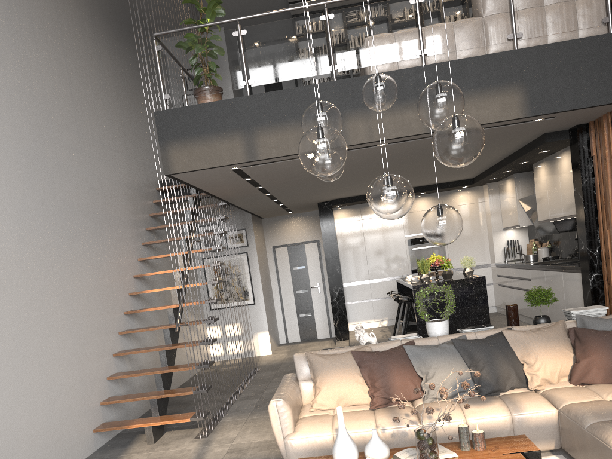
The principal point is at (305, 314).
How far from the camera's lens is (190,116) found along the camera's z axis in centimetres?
499

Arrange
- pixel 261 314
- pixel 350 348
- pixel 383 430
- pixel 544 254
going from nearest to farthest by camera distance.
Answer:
1. pixel 383 430
2. pixel 350 348
3. pixel 544 254
4. pixel 261 314

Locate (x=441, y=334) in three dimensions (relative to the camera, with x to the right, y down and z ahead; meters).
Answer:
(1.26, 0.18, 4.88)

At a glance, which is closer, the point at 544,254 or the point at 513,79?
the point at 513,79

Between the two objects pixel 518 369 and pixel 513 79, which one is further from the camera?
pixel 513 79

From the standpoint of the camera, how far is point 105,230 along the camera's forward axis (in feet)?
20.6

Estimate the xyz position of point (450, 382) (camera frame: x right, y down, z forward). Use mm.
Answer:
(1161, 548, 4207)

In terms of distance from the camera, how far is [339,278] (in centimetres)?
943

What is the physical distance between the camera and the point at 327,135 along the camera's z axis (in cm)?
241

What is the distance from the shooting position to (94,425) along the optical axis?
215 inches

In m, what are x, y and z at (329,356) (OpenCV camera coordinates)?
(0.20, 0.36, 4.52)

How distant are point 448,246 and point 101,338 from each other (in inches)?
249

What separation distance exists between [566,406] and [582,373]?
552mm

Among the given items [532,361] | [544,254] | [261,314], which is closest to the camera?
[532,361]

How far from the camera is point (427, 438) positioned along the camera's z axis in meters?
2.80

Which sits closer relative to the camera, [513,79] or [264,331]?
[513,79]

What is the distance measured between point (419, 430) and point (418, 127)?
3.11 meters

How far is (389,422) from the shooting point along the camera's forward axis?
12.8 feet

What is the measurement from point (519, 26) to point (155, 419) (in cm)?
516

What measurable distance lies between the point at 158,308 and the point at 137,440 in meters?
1.66

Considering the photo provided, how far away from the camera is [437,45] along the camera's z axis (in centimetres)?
482

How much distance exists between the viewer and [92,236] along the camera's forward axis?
19.5ft

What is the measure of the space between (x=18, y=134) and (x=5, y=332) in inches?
74.2
